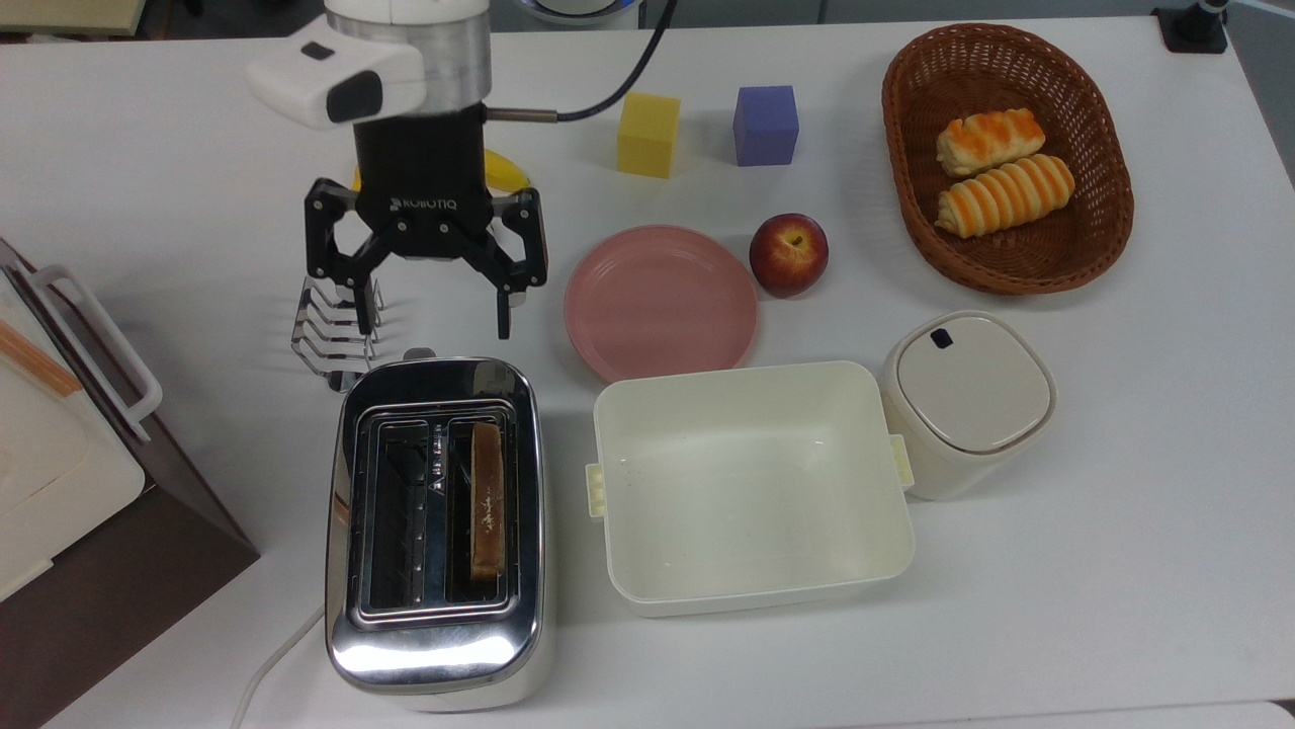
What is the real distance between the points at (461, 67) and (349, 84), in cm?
6.3
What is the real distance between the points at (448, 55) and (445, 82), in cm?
1.5
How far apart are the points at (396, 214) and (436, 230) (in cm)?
2.7
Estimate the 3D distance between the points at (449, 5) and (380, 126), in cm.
7.9
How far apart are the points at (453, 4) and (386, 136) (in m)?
0.082
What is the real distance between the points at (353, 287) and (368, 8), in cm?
19.0
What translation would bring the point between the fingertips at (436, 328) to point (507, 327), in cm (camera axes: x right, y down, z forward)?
5.0, 0.0, -0.6
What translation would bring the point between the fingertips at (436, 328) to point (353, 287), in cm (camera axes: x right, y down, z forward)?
-4.6, -2.6, -3.6
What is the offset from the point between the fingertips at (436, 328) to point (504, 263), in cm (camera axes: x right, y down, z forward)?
5.0, -4.2, -2.0
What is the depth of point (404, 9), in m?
0.456
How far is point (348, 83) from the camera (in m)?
0.453
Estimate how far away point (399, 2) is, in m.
0.454
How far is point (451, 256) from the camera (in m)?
0.578
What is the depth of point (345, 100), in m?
0.457
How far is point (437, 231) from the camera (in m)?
0.556
